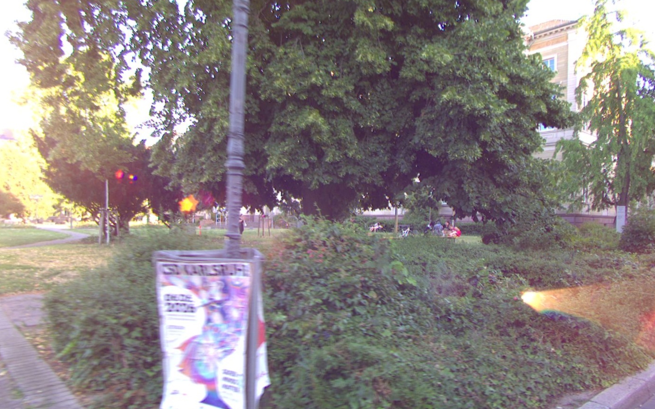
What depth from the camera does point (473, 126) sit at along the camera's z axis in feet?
30.0

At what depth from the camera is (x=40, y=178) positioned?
19894mm

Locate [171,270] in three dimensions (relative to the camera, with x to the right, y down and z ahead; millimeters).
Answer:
(-876, 357, 2638)

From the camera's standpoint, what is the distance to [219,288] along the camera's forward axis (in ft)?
15.5

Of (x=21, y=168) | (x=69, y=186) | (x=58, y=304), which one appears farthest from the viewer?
(x=21, y=168)

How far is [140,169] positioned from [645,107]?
31.4 metres

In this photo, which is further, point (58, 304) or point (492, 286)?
point (492, 286)

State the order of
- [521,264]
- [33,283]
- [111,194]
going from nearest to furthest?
[521,264], [33,283], [111,194]

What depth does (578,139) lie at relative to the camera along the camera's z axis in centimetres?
3546

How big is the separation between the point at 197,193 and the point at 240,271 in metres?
6.86

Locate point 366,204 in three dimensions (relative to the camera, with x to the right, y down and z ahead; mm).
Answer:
(1367, 5, 16365)

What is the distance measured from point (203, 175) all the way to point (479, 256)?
5.85 m

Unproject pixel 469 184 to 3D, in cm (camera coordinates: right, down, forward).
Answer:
(292, -40, 978)

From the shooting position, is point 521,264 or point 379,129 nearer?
point 521,264

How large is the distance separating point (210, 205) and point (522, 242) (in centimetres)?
866

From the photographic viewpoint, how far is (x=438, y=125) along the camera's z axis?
916 cm

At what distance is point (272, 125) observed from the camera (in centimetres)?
1011

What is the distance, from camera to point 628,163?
33202mm

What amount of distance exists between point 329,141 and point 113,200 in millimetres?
14747

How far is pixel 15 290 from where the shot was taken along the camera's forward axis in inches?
311

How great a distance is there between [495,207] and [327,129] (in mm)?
4364

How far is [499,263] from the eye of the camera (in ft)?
24.6

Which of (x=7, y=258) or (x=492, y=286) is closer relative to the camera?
(x=492, y=286)
